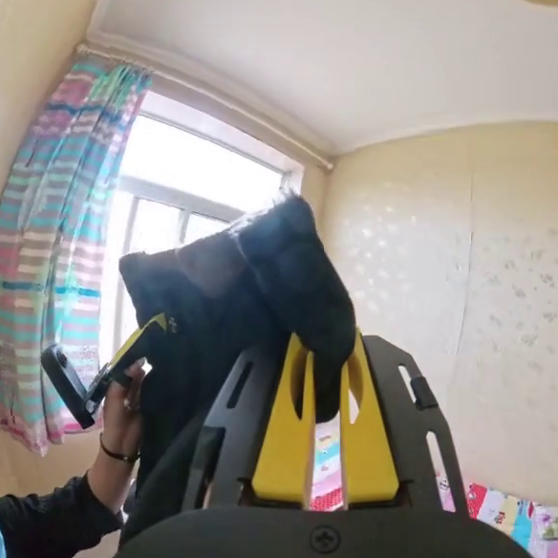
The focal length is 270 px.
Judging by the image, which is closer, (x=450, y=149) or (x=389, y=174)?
(x=450, y=149)

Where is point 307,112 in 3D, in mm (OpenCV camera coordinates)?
(195, -1479, 2165)

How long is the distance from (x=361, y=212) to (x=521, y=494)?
98.11 inches

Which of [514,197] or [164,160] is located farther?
[164,160]

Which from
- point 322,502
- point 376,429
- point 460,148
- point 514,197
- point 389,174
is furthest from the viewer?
point 389,174

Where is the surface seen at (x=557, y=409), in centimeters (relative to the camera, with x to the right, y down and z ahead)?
(158.0, 66.3, 84.7)

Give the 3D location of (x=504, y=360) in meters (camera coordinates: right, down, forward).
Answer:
(1.353, 0.438, 1.190)

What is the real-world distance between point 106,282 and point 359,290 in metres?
1.869

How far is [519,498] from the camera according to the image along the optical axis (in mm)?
806

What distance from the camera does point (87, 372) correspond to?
49.80 inches

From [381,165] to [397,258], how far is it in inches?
35.94

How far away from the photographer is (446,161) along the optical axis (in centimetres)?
174.6

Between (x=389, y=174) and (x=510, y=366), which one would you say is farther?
(x=389, y=174)

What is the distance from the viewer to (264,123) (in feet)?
6.931

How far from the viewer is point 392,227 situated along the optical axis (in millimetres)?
2014

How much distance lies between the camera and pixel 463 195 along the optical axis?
1.604 metres

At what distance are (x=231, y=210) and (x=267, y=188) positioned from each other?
19.74 inches

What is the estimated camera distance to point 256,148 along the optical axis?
7.490 feet

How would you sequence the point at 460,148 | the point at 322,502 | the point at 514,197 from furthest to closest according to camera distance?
the point at 460,148 → the point at 514,197 → the point at 322,502

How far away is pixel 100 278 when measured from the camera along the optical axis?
134.2 cm

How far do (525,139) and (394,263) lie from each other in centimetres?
143.1

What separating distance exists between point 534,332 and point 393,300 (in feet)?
3.372

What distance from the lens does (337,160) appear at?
2644 mm
